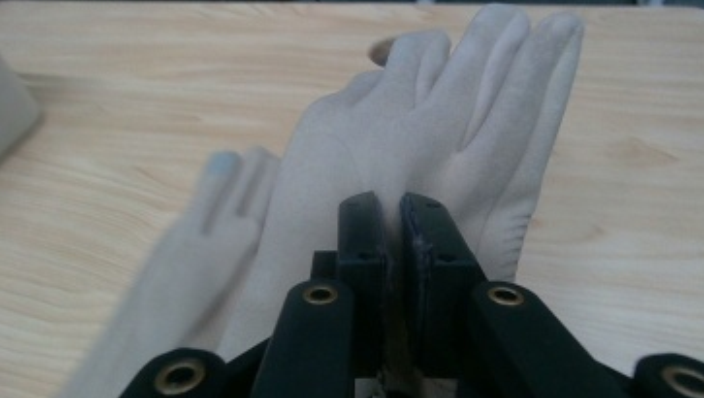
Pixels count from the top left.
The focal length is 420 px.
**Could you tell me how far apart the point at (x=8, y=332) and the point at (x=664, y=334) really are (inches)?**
~13.2 inches

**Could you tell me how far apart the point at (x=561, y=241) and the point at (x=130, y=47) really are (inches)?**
~16.8 inches

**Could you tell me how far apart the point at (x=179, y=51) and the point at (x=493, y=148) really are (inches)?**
~14.4 inches

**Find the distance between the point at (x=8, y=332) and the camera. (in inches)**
Close to 9.0 inches.

